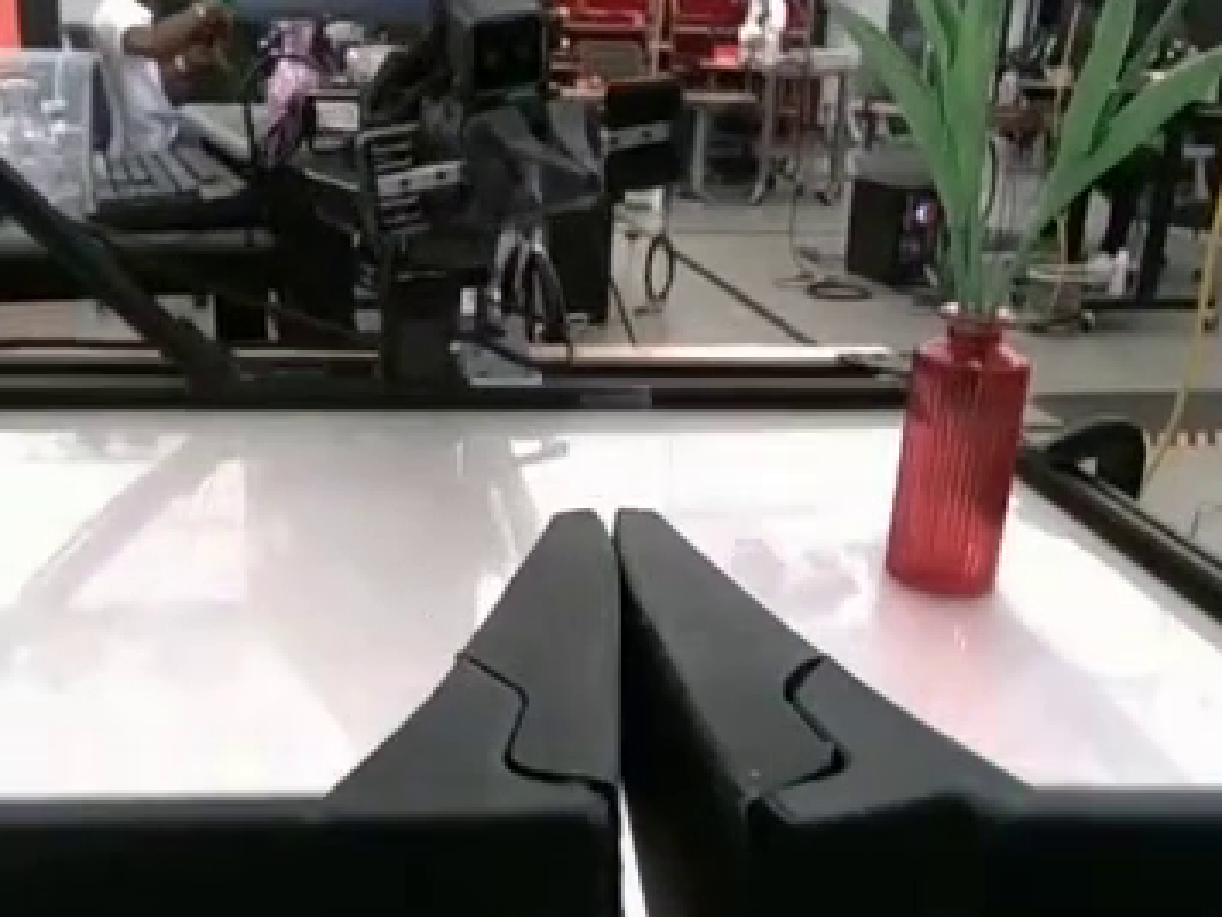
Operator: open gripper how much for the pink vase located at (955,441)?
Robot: 2.0 inches
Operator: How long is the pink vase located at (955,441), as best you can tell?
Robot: 5.2 inches
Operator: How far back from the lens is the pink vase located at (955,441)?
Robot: 20.1 inches
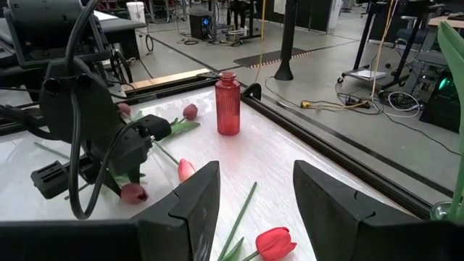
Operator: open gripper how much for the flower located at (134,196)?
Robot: 1.4 inches
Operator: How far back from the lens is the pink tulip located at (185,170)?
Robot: 14.9 inches
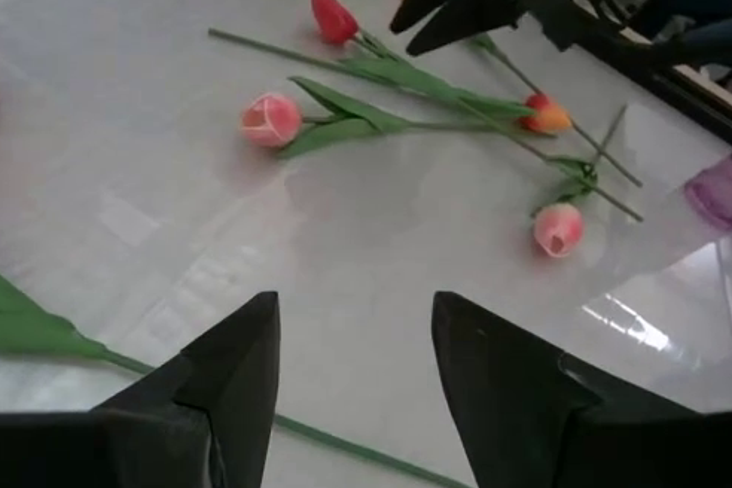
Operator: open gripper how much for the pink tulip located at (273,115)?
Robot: 1.4 inches
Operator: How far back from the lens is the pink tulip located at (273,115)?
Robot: 11.1 inches
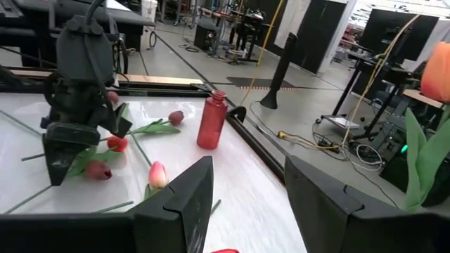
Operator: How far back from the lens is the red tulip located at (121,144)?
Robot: 17.2 inches
